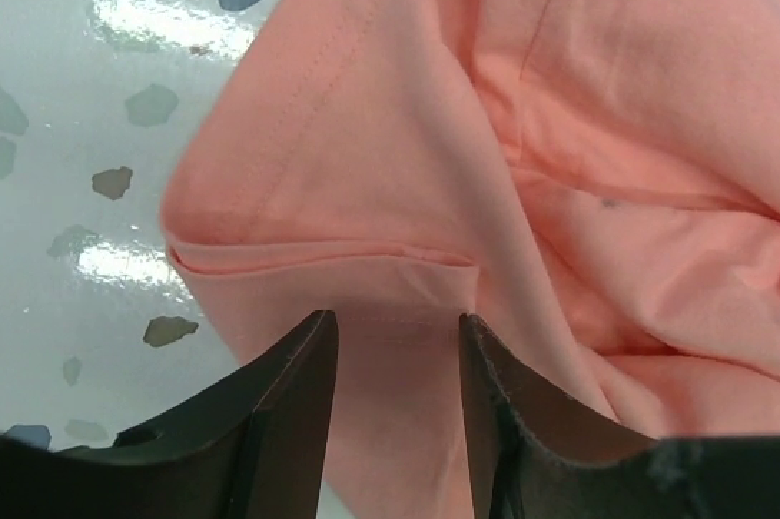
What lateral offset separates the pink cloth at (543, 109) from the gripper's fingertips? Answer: Right 4.1 centimeters.
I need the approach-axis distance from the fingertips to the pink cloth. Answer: Approximately 4.8 centimeters.
